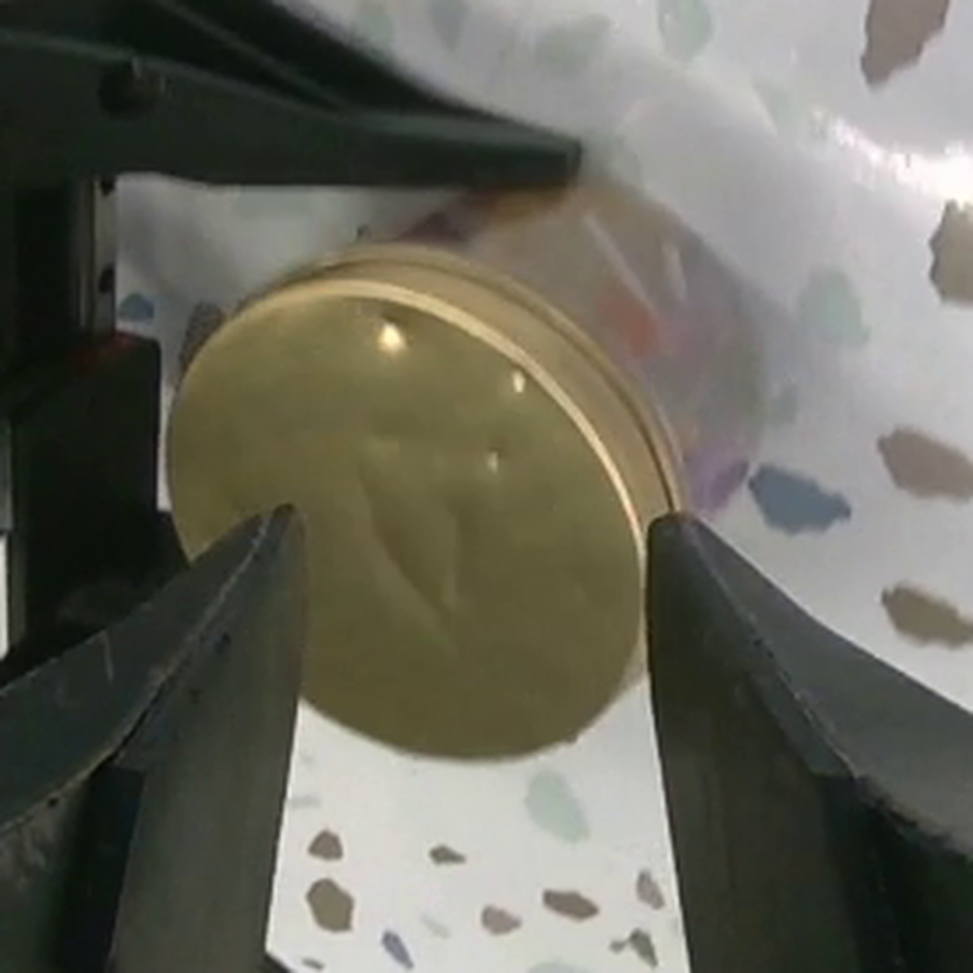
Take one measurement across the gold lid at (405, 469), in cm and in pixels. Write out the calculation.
Physical span ≈ 7.7 cm
Edges: (253, 302), (613, 698)
Apparent span = √((613 - 253)² + (698 - 302)²) = 535 px
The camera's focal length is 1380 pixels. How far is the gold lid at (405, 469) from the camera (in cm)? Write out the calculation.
Depth = focal length × physical span / apparent span = 1380 × 7.7 / 535 = 19.9 cm
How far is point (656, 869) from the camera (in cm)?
30.4
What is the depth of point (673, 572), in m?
0.128
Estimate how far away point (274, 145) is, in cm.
21.0
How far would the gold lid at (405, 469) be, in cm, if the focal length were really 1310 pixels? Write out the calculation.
Depth = focal length × physical span / apparent span = 1310 × 7.7 / 535 = 18.9 cm
